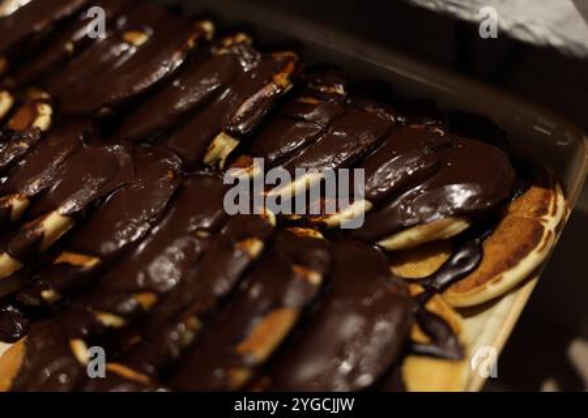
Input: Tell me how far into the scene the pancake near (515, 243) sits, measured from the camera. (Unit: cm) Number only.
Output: 54.1
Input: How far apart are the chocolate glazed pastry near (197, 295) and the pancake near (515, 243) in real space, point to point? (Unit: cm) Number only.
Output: 15.8
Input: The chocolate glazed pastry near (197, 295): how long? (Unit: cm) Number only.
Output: 9.2
